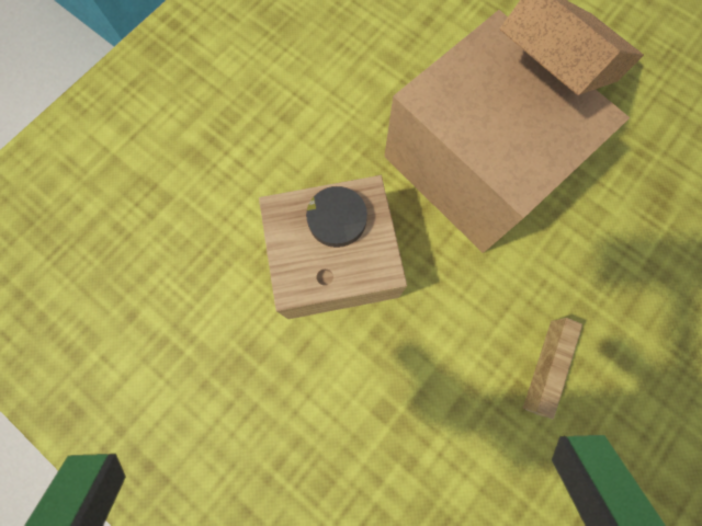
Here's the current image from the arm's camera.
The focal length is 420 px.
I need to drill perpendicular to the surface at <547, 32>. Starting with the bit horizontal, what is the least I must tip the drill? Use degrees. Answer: 39°
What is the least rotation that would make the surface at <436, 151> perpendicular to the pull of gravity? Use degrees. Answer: 90°
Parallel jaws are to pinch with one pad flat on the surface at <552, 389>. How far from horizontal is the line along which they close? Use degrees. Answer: 88°
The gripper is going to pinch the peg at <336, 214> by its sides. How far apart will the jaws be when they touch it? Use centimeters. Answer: 3.3cm
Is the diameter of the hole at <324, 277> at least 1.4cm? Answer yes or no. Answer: No
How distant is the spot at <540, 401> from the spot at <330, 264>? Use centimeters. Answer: 13.7cm
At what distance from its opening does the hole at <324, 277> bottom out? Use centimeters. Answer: 0.5cm
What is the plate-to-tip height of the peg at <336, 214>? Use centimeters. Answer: 0.8cm
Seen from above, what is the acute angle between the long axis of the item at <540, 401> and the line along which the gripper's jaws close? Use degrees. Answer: 65°
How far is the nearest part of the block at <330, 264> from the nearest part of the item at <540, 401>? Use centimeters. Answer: 9.1cm
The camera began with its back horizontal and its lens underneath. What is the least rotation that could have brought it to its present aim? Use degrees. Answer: 14°
